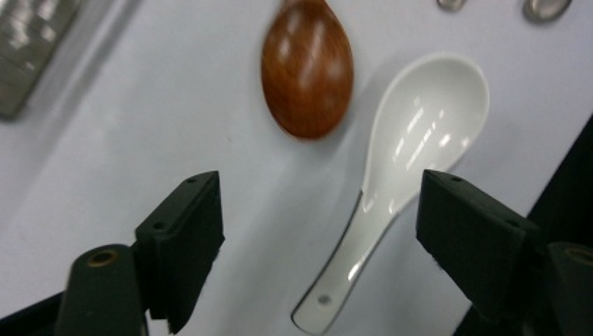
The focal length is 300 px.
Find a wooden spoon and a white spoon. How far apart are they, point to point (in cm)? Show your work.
Wooden spoon: pixel (308, 67), depth ≈ 12.7 cm
White spoon: pixel (432, 108), depth ≈ 13.9 cm
Difference across the image ≈ 5.9 cm
Depth difference = 13.9 − 12.7 = 1.2 cm
Distance = √(difference across the image² + depth difference²) = √(5.9² + 1.2²) = 6.0 cm
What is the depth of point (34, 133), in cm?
15.2
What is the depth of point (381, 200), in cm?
13.8
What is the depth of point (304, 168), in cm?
14.4
